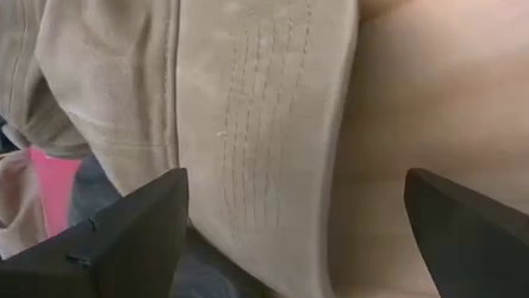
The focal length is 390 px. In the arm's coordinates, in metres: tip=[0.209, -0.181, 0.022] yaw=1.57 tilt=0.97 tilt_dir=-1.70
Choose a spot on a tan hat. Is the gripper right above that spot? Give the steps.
Tan hat: pixel (165, 50)
Going straight down, the gripper lands at: (306, 183)
Offset right in the image ≈ -0.070 m
Offset up in the image ≈ 0.034 m
Image right, in the arm's axes = (cos(yaw), sin(yaw)) = (cos(1.57), sin(1.57)) = (0.001, 1.000)
Image up, in the arm's axes = (-sin(yaw), cos(yaw)) = (-1.000, 0.001)
Move = offset right × image right + offset up × image up = -0.070 × (0.001, 1.000) + 0.034 × (-1.000, 0.001) = (-0.034, -0.070) m
New position = tip + move = (0.209, -0.181) + (-0.034, -0.070) = (0.175, -0.251) m
Distance to move = √((-0.034)² + (-0.070)²) = 0.078 m
Lined up (within 0.02 m)? 0.078 ≥ 0.02, so no
